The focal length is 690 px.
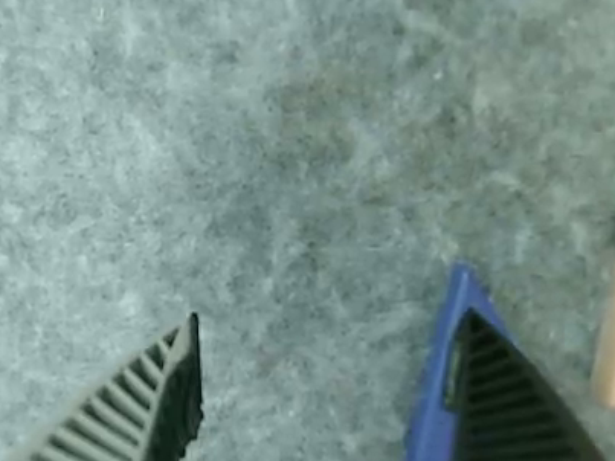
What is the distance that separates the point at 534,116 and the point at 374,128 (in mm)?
33

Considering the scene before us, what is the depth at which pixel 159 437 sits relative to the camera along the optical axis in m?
0.098

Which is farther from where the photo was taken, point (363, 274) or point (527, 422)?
point (363, 274)

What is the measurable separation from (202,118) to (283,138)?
1.7 cm

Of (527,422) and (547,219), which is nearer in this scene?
(527,422)

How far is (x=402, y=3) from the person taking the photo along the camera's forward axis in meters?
0.143

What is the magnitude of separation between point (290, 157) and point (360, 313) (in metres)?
0.036

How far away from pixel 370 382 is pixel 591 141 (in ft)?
0.225

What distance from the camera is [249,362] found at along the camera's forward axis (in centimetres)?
14.8

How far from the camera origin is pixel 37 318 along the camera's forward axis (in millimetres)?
143

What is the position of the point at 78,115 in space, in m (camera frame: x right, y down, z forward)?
(-0.047, -0.023, 0.139)

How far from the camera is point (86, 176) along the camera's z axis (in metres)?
0.141

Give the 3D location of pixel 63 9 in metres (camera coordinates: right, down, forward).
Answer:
(-0.049, -0.044, 0.136)

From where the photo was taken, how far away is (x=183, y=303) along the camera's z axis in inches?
5.73

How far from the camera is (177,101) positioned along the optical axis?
14.1 centimetres

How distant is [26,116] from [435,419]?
0.105 m

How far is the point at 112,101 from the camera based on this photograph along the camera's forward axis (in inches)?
5.49

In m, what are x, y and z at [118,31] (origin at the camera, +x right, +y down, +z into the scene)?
(-0.038, -0.040, 0.138)

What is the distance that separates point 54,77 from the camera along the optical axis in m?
0.138

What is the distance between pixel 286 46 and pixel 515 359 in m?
0.074
